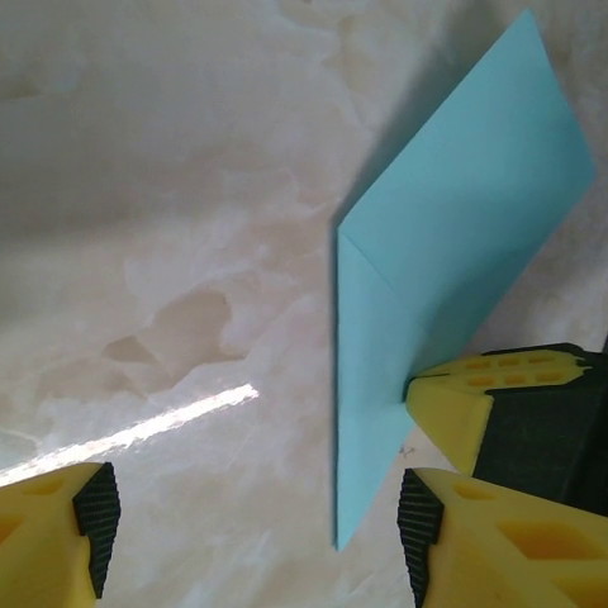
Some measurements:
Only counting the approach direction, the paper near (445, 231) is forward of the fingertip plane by 12.6 cm.
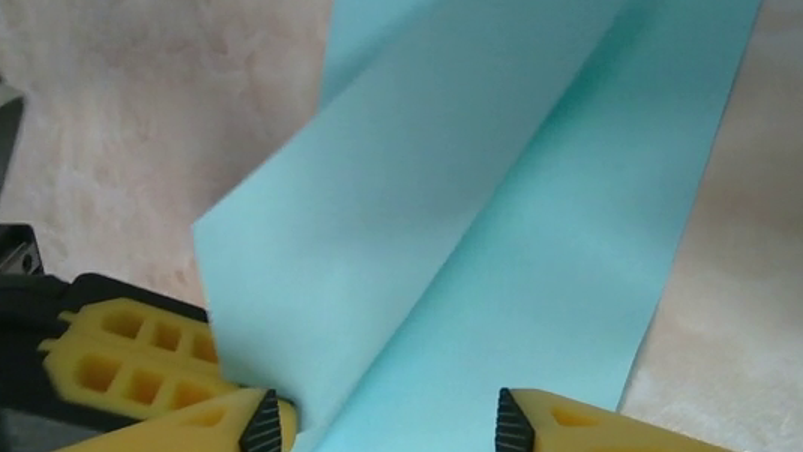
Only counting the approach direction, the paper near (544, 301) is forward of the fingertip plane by 4.6 cm.
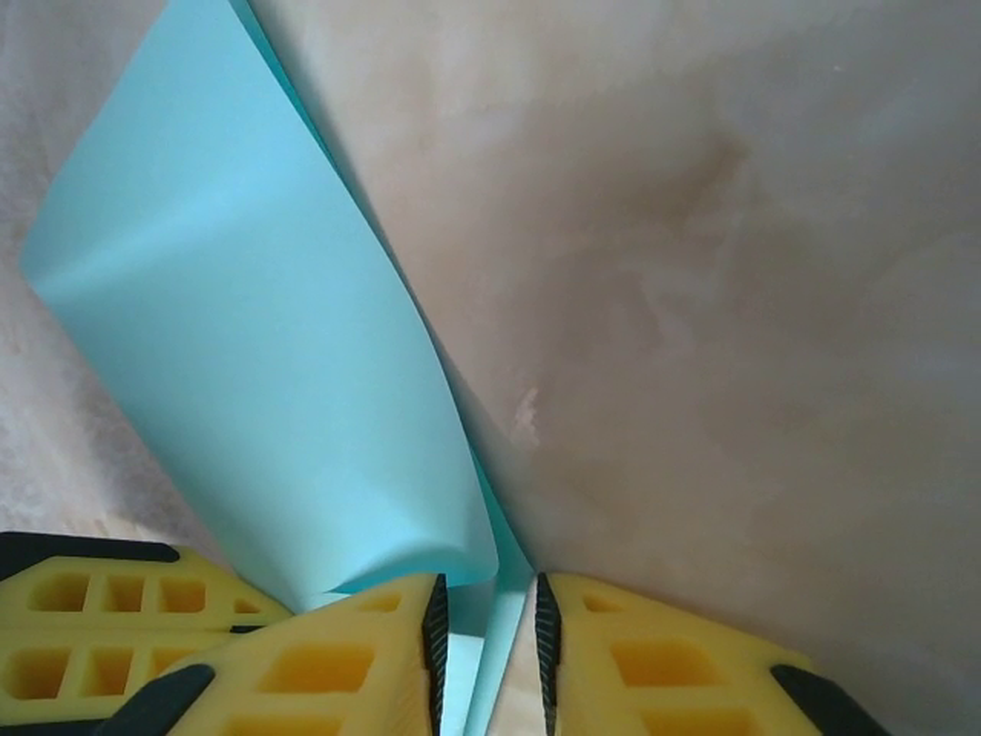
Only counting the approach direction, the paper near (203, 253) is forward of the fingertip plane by 4.7 cm.
